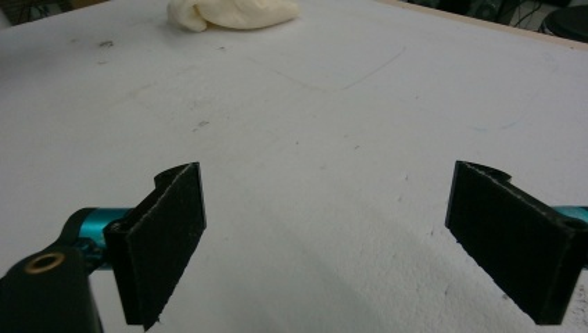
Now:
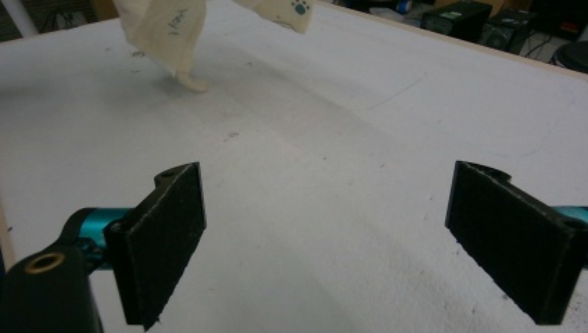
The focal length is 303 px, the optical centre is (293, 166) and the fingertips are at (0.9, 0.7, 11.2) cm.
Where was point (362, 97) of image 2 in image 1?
[338, 77]
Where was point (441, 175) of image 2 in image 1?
[418, 154]
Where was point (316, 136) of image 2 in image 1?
[289, 120]
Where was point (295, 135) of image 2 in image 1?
[267, 120]
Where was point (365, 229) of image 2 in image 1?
[337, 214]
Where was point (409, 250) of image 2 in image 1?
[382, 234]
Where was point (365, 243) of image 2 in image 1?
[336, 229]
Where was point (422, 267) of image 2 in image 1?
[395, 250]
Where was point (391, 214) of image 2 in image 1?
[365, 197]
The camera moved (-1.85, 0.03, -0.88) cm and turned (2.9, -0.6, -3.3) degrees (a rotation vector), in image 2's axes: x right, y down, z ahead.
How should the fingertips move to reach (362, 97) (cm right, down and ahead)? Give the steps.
Match in image 1: (338, 77)
Lens distortion: small
With the camera's turn undone = (338, 77) rotated by (-2.9, 0.6, 3.3) degrees = (345, 96)
Shift in x = 345 - 362 = -17 px
Pixels from centre = 345 - 293 = 52 px
Depth = (focal length * move right - pixels from centre * move ahead) / shift = (303 * (-1.85) - 52 * (-0.88)) / (-17) = (-560.55 - (-45.76)) / (-17) = -514.79 / (-17) = 30.3 cm
Right of the camera = (x - centre x) * depth / focal length = (362 - 293) * 30.3 / 303 = 6.9 cm
Down from the camera = (y - centre y) * depth / focal length = (97 - 166) * 30.3 / 303 = -6.9 cm
Offset = (right, down, depth) - fingertips = (6.9, -6.9, 30.3) - (0.9, 0.7, 11.2) = (6.0, -7.6, 19.1) cm
If I closed now, would that point be between the fingertips? no
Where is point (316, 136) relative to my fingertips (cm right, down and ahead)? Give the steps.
Match in image 1: (289, 120)
Lens distortion: small
With the camera's turn undone = (289, 120) rotated by (-2.9, 0.6, 3.3) degrees = (294, 136)
Shift in x = 294 - 316 = -22 px
Pixels from centre = 294 - 293 = 1 px
Depth = (focal length * move right - pixels from centre * move ahead) / shift = (303 * (-1.85) - 1 * (-0.88)) / (-22) = (-560.55 - (-0.88)) / (-22) = -559.67 / (-22) = 25.4 cm
Right of the camera = (x - centre x) * depth / focal length = (316 - 293) * 25.4 / 303 = 1.9 cm
Down from the camera = (y - centre y) * depth / focal length = (136 - 166) * 25.4 / 303 = -2.5 cm
Offset = (right, down, depth) - fingertips = (1.9, -2.5, 25.4) - (0.9, 0.7, 11.2) = (1.0, -3.2, 14.2) cm
If I closed now, would that point be between the fingertips? no
